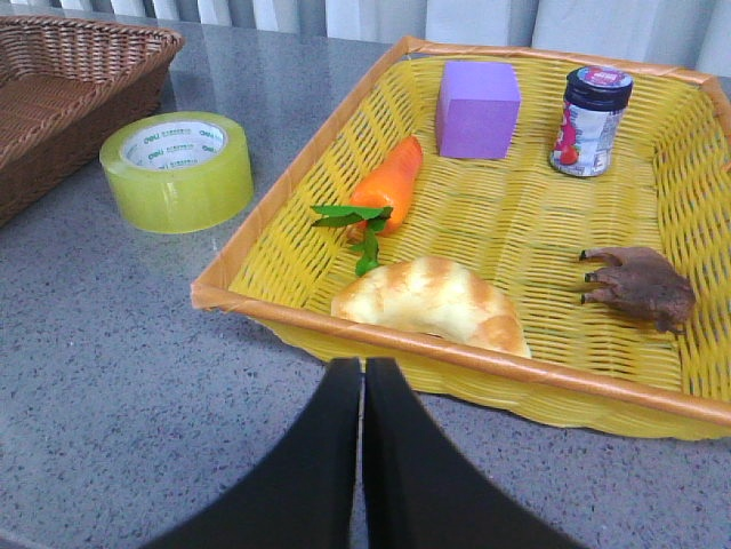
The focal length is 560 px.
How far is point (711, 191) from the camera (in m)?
0.391
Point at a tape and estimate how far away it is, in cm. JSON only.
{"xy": [151, 153], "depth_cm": 46.1}
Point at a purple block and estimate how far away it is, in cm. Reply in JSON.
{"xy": [478, 105], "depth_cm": 45.1}
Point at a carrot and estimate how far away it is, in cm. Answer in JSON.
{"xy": [386, 185], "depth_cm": 39.2}
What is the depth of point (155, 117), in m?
0.472
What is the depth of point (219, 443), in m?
0.297
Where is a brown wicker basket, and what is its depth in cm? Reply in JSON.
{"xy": [80, 79], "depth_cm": 61.0}
